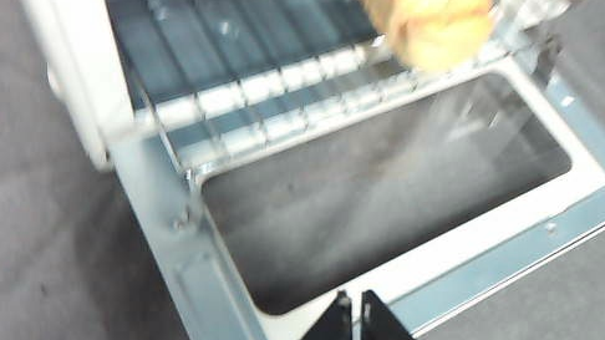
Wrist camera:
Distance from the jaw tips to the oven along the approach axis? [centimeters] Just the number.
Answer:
23.5
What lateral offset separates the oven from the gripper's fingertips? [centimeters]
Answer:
left by 4.2
